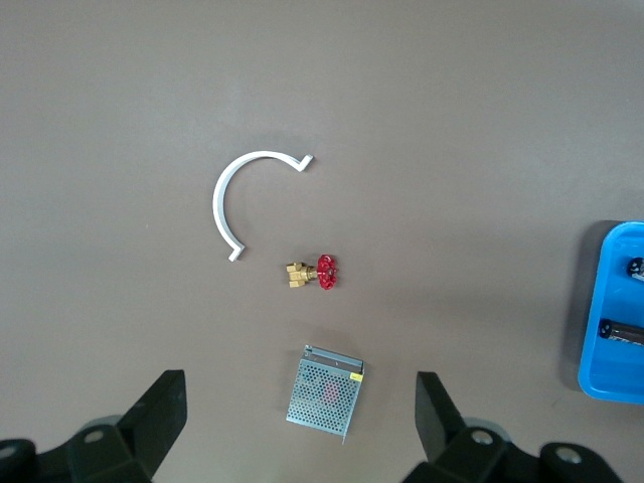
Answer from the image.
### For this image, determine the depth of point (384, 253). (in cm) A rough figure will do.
Roughly 60 centimeters.

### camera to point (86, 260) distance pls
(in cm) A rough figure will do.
Roughly 65 centimeters.

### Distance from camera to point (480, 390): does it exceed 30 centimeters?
Yes.

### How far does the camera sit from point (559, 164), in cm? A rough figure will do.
Roughly 55 centimeters.

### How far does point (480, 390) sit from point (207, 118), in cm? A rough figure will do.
Roughly 60 centimeters.

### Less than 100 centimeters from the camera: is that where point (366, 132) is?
Yes.

